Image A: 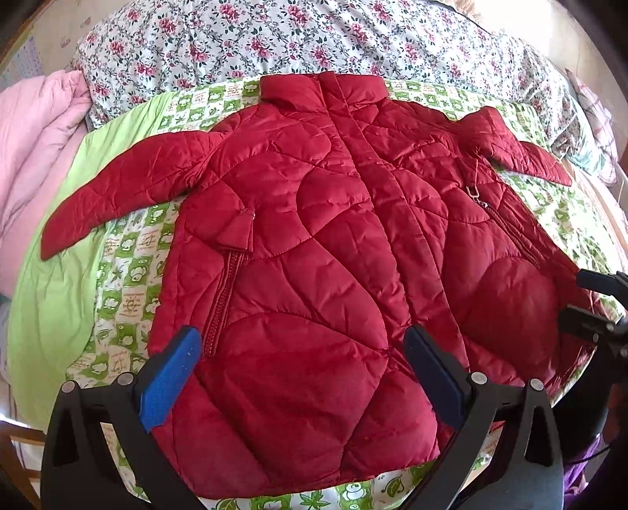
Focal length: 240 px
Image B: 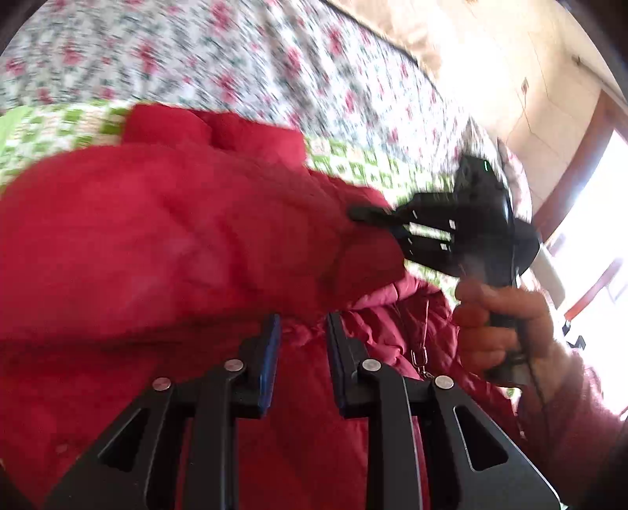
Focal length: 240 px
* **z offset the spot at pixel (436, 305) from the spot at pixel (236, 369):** 19.4 cm
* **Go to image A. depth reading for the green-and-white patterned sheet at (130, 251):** 28.1 cm
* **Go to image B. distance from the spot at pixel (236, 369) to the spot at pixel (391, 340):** 19.0 cm
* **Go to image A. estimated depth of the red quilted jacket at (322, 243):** 23.8 cm
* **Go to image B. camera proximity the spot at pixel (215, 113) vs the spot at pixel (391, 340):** The spot at pixel (391, 340)
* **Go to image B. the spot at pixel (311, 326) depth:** 20.5 cm
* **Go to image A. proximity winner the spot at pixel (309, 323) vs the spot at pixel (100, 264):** The spot at pixel (309, 323)
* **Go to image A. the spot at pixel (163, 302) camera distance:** 21.1 cm
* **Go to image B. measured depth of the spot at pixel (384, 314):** 23.8 cm
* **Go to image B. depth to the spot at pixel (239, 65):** 27.5 cm
